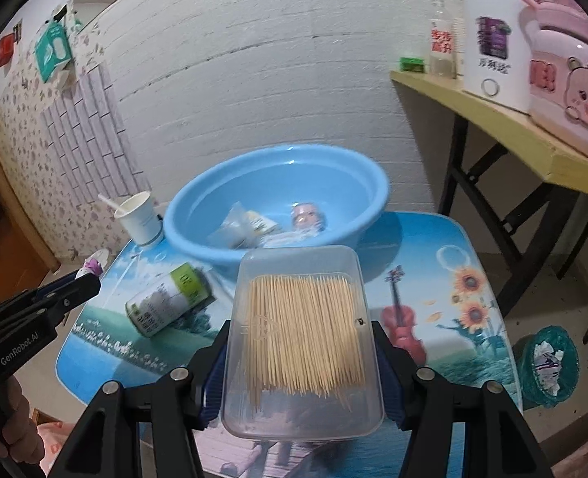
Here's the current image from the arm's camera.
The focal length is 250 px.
Question: Range to pixel [345, 425], in mm?
Answer: 72

Question: Using depth, how far is pixel [216, 272] from pixel [271, 460], in mm?
Answer: 204

Question: Where along the depth axis is pixel [127, 265], counting from the camera, in mm?
Answer: 363

